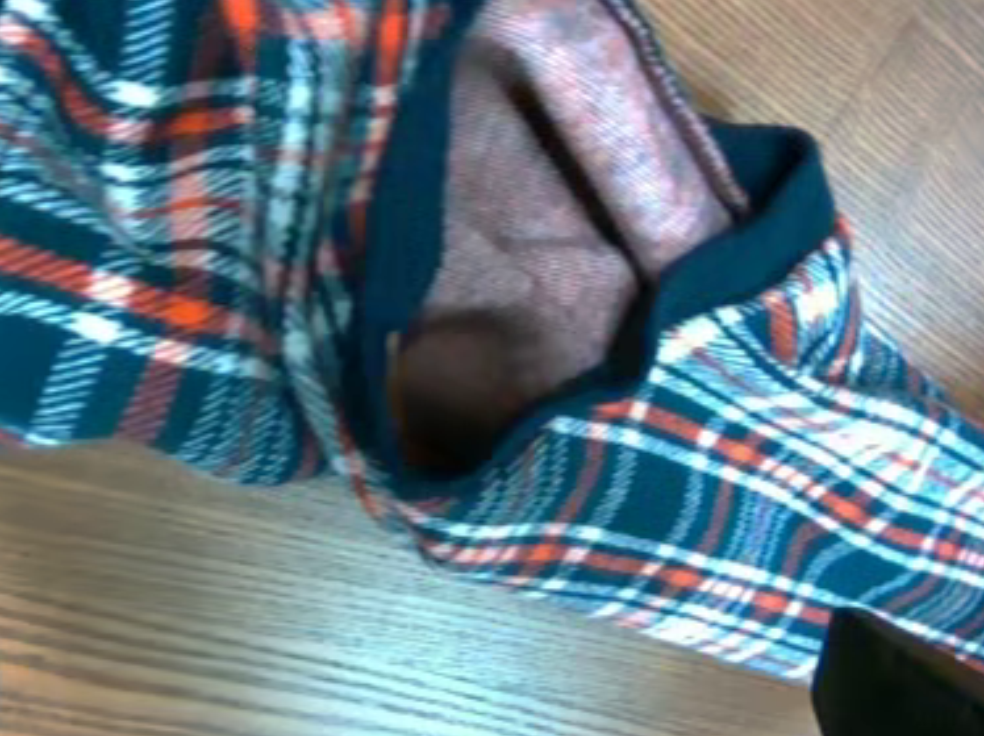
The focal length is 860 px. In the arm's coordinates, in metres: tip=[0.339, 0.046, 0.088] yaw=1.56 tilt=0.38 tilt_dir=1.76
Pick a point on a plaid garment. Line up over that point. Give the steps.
Plaid garment: pixel (140, 282)
Going straight down, the gripper lands at: (253, 371)
Offset right in the picture ≈ -0.019 m
Offset up in the picture ≈ 0.020 m
Picture right, in the arm's axes = (cos(yaw), sin(yaw)) = (cos(1.56), sin(1.56)) = (0.011, 1.000)
Picture up, in the arm's axes = (-sin(yaw), cos(yaw)) = (-1.000, 0.011)
Move = offset right · picture right + offset up · picture up = -0.019 · (0.011, 1.000) + 0.020 · (-1.000, 0.011) = (-0.020, -0.019) m
New position = tip + move = (0.339, 0.046) + (-0.020, -0.019) = (0.319, 0.027) m
Length of the move = √((-0.020)² + (-0.019)²) = 0.028 m
Lined up before moving (within 0.02 m)? 0.028 ≥ 0.02, so no
